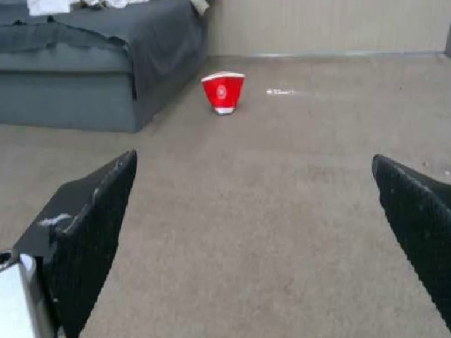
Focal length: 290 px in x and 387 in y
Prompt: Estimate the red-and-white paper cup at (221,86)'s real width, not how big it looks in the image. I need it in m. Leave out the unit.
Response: 0.122

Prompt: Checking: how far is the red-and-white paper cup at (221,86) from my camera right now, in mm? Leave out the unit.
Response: 995

